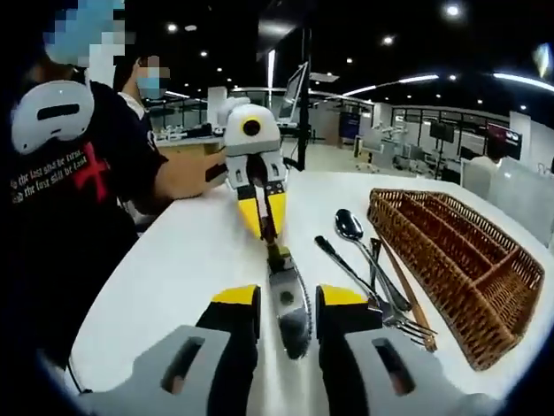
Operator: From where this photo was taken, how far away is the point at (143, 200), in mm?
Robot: 360 mm
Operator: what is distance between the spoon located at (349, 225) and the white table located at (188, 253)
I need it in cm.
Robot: 23.5 cm
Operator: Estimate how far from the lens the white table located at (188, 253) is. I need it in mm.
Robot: 224 mm
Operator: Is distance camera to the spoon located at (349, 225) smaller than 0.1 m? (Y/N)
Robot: N
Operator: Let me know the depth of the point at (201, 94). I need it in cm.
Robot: 491.8 cm
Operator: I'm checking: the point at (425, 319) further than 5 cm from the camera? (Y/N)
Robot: Y
